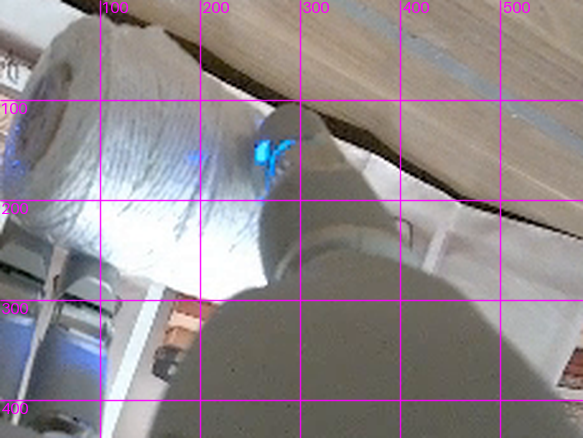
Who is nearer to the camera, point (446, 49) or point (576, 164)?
Point (446, 49)
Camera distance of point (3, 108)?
48.1 centimetres
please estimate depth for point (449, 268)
84.4 centimetres
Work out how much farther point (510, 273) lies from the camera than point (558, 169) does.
25.7 centimetres
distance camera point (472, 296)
86.4 centimetres
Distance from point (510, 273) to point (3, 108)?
66.3 centimetres
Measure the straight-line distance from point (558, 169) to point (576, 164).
2.7 centimetres
